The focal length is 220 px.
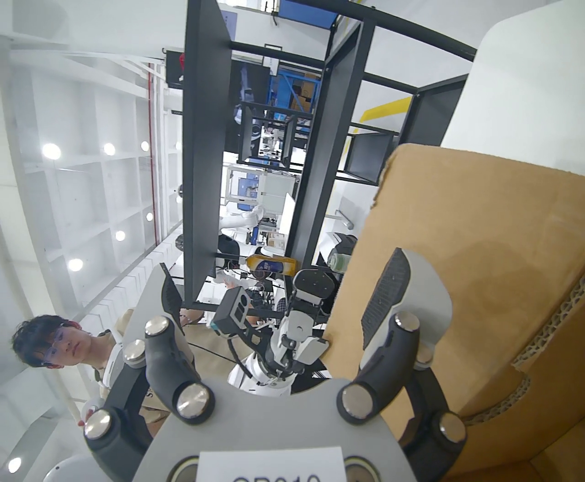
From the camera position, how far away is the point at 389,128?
155.2cm

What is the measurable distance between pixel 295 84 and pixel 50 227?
4065 millimetres

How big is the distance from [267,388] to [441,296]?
34.0 cm

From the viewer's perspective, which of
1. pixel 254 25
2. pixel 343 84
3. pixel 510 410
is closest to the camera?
pixel 510 410

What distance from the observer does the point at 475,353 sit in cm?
11.3

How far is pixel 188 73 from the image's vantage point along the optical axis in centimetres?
42.8

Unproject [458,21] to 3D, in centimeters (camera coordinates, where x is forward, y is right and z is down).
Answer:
(104.4, 89.4, -116.5)

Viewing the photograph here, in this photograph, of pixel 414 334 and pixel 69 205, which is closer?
pixel 414 334

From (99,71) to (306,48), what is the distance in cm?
341.1

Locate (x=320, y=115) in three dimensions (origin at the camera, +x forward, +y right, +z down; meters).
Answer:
(0.664, 0.088, -0.374)

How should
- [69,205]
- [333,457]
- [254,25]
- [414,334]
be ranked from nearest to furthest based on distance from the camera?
1. [333,457]
2. [414,334]
3. [254,25]
4. [69,205]

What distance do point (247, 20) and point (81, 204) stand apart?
3.803 metres

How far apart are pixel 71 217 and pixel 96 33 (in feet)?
8.899

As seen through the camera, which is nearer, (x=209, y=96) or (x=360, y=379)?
(x=360, y=379)

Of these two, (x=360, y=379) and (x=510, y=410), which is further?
(x=510, y=410)

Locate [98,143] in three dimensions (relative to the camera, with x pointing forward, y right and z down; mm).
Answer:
(3625, -3377, -1658)

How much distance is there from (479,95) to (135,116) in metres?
5.589

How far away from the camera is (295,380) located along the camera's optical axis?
0.371 m

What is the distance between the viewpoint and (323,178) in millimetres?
535

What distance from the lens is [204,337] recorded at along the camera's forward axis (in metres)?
0.841

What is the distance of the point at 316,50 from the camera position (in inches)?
100.91

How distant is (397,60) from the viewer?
61.06 inches

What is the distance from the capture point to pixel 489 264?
10.6 centimetres
